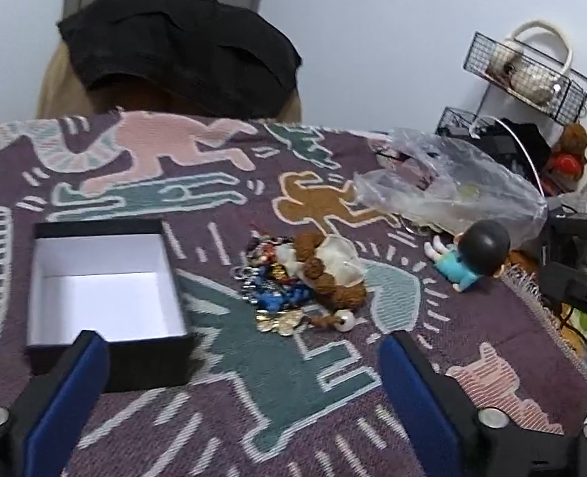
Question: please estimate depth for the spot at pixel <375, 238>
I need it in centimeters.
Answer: 48.5 centimeters

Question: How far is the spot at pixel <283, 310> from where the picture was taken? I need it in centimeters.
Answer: 34.3 centimeters

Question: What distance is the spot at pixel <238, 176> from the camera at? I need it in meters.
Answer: 0.500 meters

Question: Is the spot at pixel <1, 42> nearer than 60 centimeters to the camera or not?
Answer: No

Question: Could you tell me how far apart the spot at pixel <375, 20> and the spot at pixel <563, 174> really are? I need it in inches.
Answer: 30.6 inches

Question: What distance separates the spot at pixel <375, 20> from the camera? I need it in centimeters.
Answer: 114.1 centimeters

